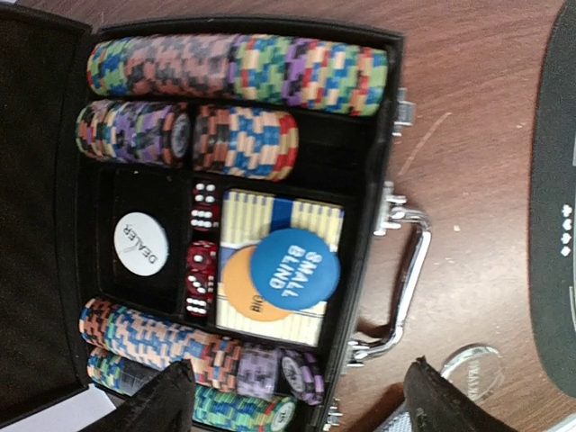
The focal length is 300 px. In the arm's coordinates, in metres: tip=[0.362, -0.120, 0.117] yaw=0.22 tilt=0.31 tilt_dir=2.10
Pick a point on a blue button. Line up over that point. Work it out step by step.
Blue button: pixel (294, 269)
Going straight down, the gripper lands at: (313, 300)
Error right in the image ≈ -0.010 m
Error up in the image ≈ 0.018 m
Image right, in the arm's axes = (cos(yaw), sin(yaw)) = (cos(0.22), sin(0.22)) = (0.976, 0.218)
Image up, in the arm's axes = (-sin(yaw), cos(yaw)) = (-0.218, 0.976)
Move = error right × image right + error up × image up = -0.010 × (0.976, 0.218) + 0.018 × (-0.218, 0.976) = (-0.014, 0.015) m
Goal = tip + move = (0.362, -0.120) + (-0.014, 0.015) = (0.348, -0.105) m
Distance to move = √((-0.014)² + 0.015²) = 0.021 m
Lined up already (within 0.02 m)? 0.021 ≥ 0.02, so no
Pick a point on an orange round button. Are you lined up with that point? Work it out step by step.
Orange round button: pixel (240, 292)
Going straight down, the gripper lands at: (313, 300)
Error right in the image ≈ -0.044 m
Error up in the image ≈ 0.002 m
Image right, in the arm's axes = (cos(yaw), sin(yaw)) = (cos(0.22), sin(0.22)) = (0.976, 0.218)
Image up, in the arm's axes = (-sin(yaw), cos(yaw)) = (-0.218, 0.976)
Move = error right × image right + error up × image up = -0.044 × (0.976, 0.218) + 0.002 × (-0.218, 0.976) = (-0.043, -0.008) m
Goal = tip + move = (0.362, -0.120) + (-0.043, -0.008) = (0.319, -0.128) m
Distance to move = √((-0.043)² + (-0.008)²) = 0.044 m
Lined up (within 0.02 m)? 0.044 ≥ 0.02, so no
